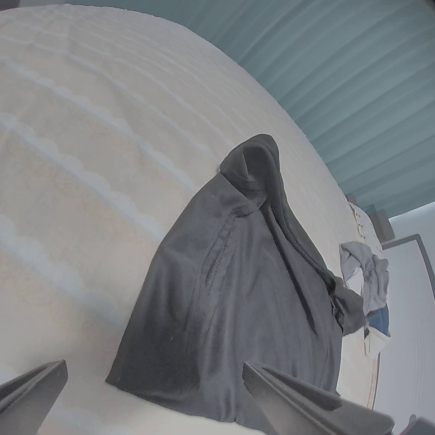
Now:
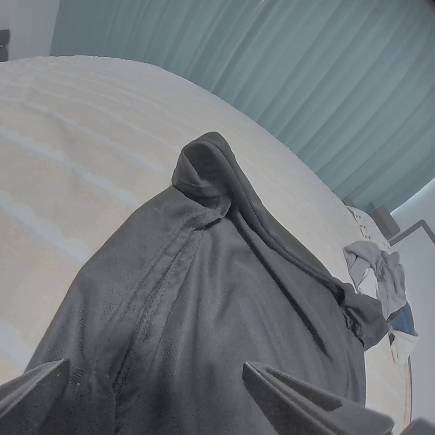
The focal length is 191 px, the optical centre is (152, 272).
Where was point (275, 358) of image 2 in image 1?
[281, 328]
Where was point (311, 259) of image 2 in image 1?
[314, 252]
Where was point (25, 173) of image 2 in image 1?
[90, 139]
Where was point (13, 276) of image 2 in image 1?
[101, 247]
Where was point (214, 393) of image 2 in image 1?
[244, 348]
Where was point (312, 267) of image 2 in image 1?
[314, 259]
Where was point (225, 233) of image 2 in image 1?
[257, 222]
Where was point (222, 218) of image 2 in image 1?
[257, 209]
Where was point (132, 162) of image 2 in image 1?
[185, 142]
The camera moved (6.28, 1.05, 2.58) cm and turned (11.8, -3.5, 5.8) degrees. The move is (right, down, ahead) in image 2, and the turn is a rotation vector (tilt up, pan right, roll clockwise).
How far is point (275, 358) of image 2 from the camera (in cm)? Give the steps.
Same point in image 1: (281, 328)
Lens distortion: too large to triangulate
Depth ≈ 14.8 cm
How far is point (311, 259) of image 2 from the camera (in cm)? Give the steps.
Same point in image 1: (314, 252)
Lens distortion: too large to triangulate
Depth ≈ 24.6 cm
